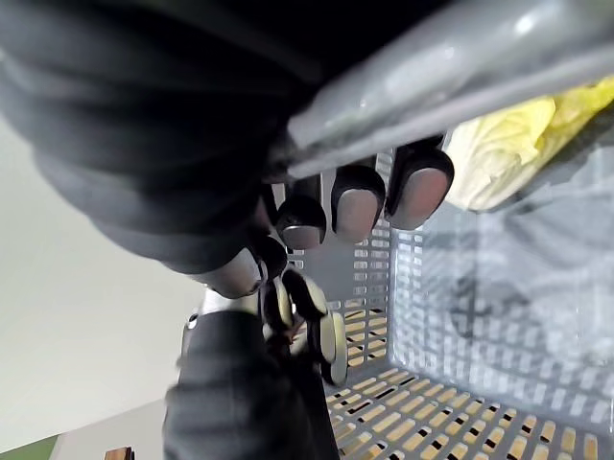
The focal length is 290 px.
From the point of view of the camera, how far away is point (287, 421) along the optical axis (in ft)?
0.472

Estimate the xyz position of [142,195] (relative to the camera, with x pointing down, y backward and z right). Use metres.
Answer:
(-0.009, -0.058, -0.031)

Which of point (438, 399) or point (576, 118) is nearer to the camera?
point (576, 118)

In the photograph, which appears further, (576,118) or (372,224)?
(576,118)

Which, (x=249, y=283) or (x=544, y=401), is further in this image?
(x=544, y=401)

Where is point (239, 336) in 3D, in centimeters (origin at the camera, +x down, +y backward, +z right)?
(5.0, -15.0, -3.1)

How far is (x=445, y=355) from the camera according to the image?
306mm

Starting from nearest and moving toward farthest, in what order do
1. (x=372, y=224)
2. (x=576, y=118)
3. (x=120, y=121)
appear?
(x=120, y=121) → (x=372, y=224) → (x=576, y=118)

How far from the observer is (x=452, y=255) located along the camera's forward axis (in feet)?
0.993

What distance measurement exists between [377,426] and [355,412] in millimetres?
24

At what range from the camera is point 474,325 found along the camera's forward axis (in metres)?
0.286

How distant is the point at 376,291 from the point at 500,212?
147mm

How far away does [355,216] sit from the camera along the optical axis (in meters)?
0.100

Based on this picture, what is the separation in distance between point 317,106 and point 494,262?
28.0 centimetres

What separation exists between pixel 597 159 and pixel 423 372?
250mm

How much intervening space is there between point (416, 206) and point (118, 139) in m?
0.089

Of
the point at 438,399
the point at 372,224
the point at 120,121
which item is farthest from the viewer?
the point at 438,399

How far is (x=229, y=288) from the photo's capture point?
0.358 ft

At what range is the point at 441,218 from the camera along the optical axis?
0.307 metres

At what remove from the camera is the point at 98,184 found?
56 mm

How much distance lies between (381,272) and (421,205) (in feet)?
0.825

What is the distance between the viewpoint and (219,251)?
0.275 ft

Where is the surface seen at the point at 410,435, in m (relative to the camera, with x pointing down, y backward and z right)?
(0.161, -0.239, 0.092)
